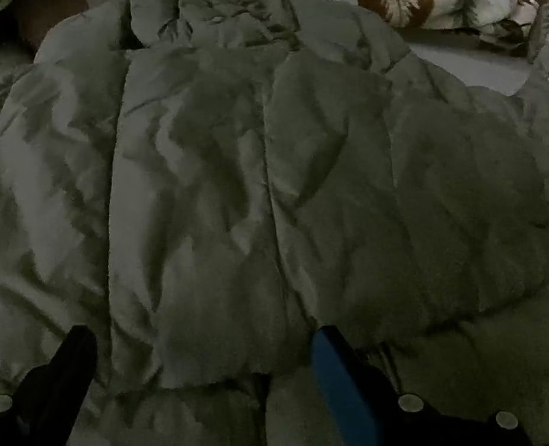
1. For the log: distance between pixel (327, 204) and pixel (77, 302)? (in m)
0.115 metres
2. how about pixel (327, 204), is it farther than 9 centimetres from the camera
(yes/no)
yes
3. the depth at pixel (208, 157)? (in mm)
159 millimetres
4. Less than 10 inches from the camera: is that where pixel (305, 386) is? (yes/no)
yes
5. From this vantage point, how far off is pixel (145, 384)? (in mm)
124 millimetres
